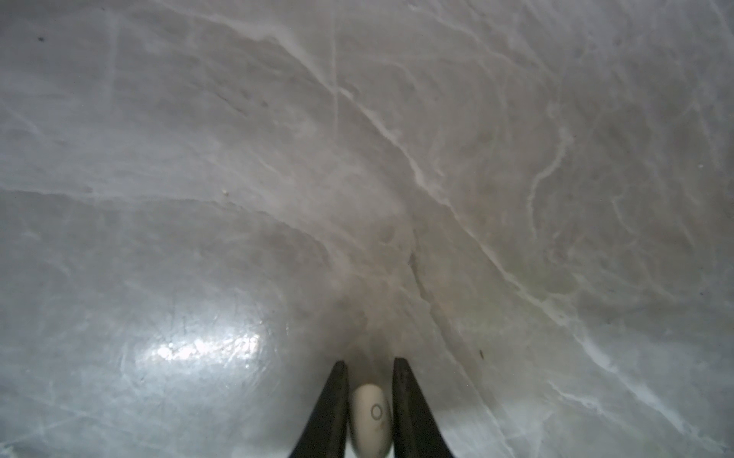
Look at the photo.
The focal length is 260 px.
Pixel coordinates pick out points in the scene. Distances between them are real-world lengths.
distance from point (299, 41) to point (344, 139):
0.03 m
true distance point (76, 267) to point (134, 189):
0.03 m
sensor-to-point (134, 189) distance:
0.08 m
